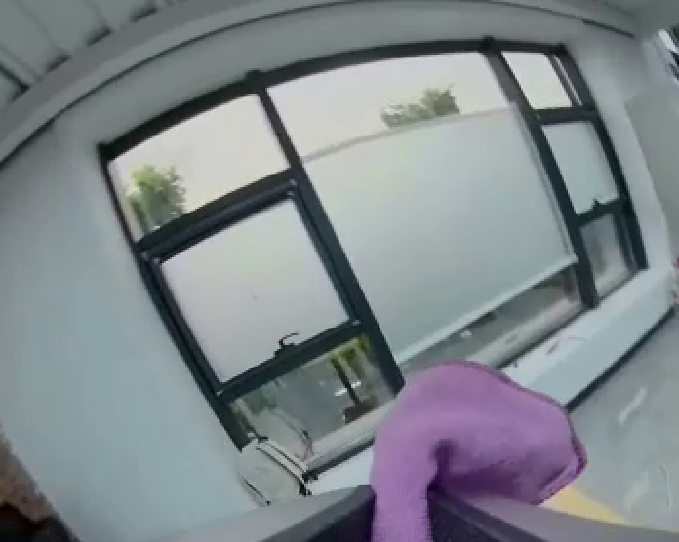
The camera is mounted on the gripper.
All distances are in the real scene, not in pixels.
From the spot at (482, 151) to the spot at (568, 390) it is 5 feet.
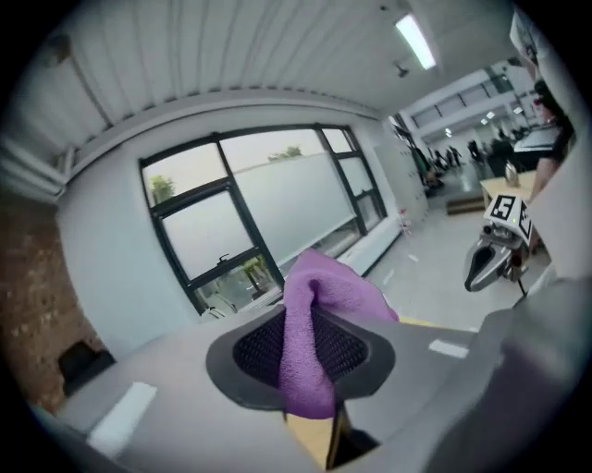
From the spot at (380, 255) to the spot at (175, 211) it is 9 feet.
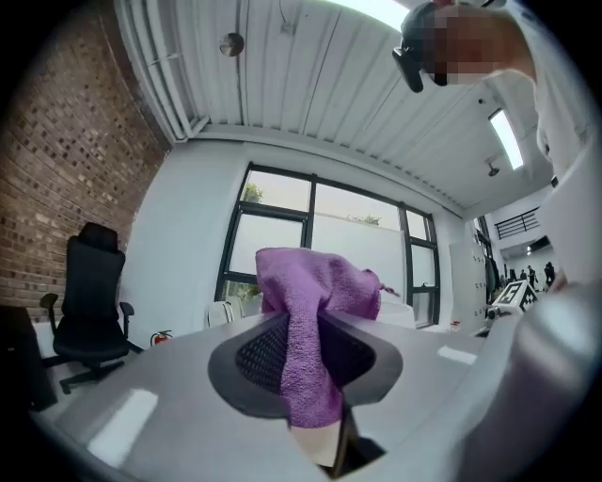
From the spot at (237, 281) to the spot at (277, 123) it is 7 feet.
